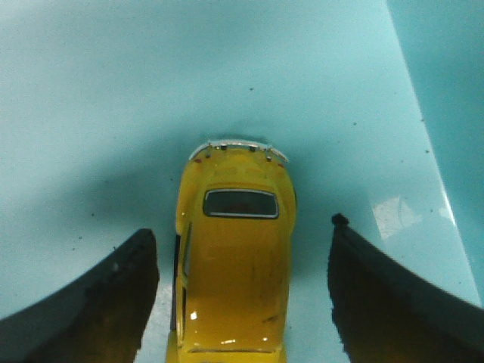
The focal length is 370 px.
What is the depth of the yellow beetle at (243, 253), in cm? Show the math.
Real size ~ 4.0 cm
Edges: (176, 249), (291, 257)
Size in the image = sqrt((291 - 176)**2 + (257 - 249)**2) = 115 px
Depth = focal length * real size / size in the image = 370 * 4.0 / 115 = 12.9 cm
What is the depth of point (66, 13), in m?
0.148
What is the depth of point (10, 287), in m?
0.149
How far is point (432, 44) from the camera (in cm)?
15.5
